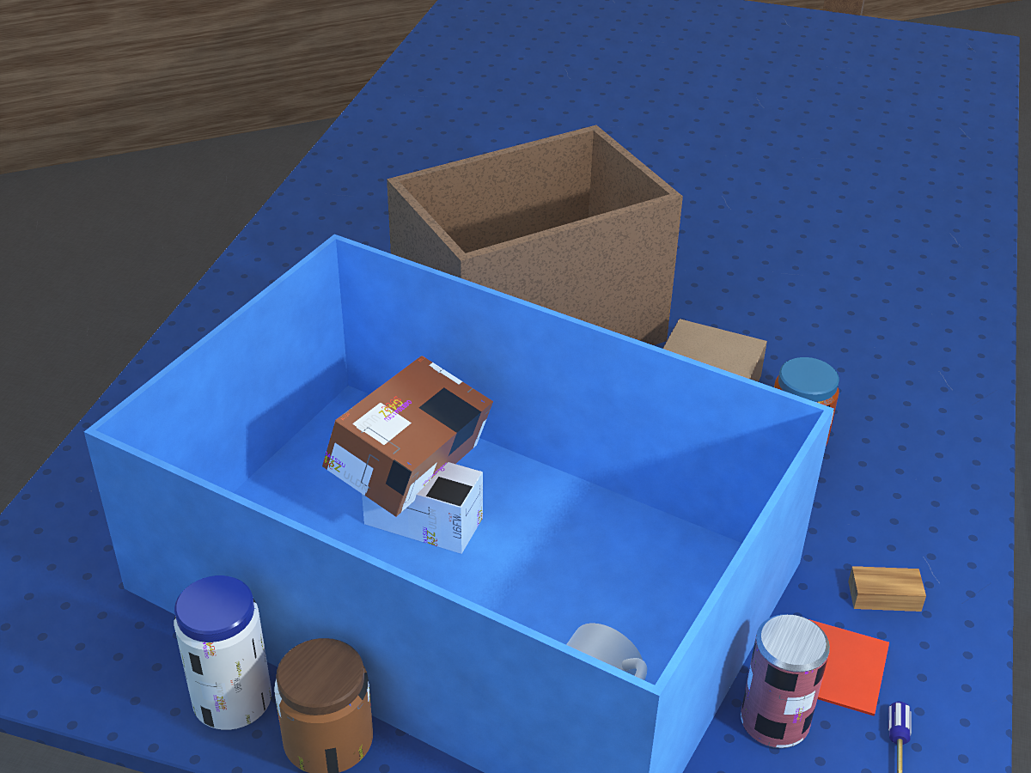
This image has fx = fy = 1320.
Give the range difference of the box at (405, 434) relative to the jar at (324, 706). Answer: 0.7 feet
Give me the direct distance from the spot at pixel (594, 203) to the jar at (324, 706). Answer: 2.8 feet
Is the spot at pixel (617, 201) further away from the camera than the block at (887, 588)? Return a boolean. Answer: true
